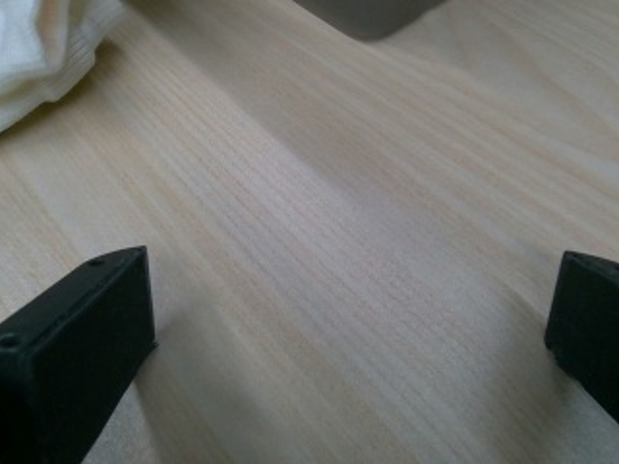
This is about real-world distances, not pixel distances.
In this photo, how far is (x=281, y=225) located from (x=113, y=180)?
5.0 cm

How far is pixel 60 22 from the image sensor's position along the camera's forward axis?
11.8cm

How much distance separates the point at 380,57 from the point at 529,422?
11.4 centimetres

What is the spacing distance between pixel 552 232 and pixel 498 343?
0.035m

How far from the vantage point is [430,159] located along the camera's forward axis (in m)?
0.121

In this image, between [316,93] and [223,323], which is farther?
[316,93]

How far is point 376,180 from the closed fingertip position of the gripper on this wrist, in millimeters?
24

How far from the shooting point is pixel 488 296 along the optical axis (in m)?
0.102

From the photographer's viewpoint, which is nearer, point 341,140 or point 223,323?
point 223,323

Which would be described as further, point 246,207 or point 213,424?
point 246,207

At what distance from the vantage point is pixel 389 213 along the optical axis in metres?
0.113

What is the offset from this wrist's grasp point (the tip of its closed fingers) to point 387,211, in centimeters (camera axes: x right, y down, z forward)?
(1.3, -1.2, 0.0)

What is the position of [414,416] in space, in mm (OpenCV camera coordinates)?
(22, 39, 89)

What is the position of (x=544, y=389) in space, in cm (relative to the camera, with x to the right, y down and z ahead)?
(5.2, 3.5, 9.2)

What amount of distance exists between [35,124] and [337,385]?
0.383ft

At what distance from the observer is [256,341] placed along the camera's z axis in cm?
9.7

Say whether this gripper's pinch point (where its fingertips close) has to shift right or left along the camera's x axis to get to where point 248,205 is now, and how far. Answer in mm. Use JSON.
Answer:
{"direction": "left", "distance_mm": 25}

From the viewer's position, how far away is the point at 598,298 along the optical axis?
70 millimetres

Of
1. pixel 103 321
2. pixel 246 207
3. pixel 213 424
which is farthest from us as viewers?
pixel 246 207

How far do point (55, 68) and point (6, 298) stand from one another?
0.219 feet

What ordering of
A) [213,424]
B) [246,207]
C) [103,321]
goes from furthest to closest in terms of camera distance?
[246,207] > [213,424] > [103,321]

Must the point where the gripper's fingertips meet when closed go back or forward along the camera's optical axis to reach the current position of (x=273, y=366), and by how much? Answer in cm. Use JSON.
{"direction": "back", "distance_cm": 1.8}

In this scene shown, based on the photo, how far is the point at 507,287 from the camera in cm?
10.3

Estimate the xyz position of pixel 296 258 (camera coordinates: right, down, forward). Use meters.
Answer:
(-0.003, 0.007, 0.106)

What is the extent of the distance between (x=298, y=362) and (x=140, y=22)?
0.429 ft

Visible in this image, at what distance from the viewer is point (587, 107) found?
0.430ft

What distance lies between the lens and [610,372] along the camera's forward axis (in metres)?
0.068
